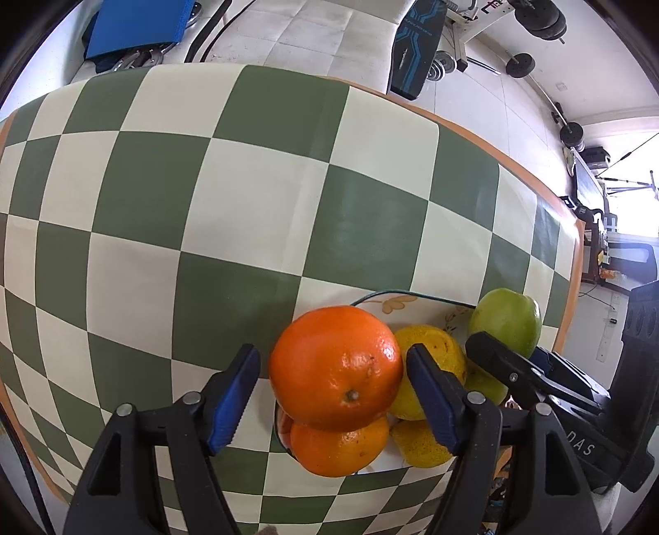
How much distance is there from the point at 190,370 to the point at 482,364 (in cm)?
18.8

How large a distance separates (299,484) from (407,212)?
0.863ft

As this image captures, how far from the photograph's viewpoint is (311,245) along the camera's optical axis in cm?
15.7

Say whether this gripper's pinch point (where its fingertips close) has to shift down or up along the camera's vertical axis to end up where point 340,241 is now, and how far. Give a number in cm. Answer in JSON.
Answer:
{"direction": "up", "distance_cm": 5.9}

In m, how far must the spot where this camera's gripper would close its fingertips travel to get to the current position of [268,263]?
0.063

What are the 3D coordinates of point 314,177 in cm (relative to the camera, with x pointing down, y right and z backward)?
(-6.5, -1.1, -15.1)

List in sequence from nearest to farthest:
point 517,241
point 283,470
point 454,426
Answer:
point 454,426
point 283,470
point 517,241

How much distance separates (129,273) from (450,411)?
18.9 cm

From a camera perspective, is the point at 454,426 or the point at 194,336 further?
the point at 194,336

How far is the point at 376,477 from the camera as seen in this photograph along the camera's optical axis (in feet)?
0.682

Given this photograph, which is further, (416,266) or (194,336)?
(416,266)

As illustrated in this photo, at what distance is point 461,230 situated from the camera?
18.6 centimetres

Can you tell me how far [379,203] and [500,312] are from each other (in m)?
0.106

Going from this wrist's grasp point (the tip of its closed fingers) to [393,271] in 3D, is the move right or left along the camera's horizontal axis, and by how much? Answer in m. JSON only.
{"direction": "right", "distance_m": 0.044}

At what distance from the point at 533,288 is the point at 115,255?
399 mm

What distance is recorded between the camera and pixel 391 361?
3.91 inches

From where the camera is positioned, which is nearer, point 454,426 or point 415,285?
point 454,426

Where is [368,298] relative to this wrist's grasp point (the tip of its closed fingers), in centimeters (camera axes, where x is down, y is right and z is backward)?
(-2.4, 2.1, -1.2)

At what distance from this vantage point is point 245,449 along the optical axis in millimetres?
165

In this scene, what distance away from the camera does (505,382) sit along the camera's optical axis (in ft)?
0.347

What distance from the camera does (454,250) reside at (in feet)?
0.611

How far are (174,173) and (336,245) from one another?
117 mm

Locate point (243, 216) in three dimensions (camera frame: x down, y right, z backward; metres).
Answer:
(-0.038, -0.054, -0.144)

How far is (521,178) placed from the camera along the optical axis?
0.200 m

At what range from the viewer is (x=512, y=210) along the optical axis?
201 mm

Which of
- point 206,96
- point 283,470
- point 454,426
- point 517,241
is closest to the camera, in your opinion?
point 454,426

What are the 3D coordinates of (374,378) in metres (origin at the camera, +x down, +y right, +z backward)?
(0.039, 0.017, -0.094)
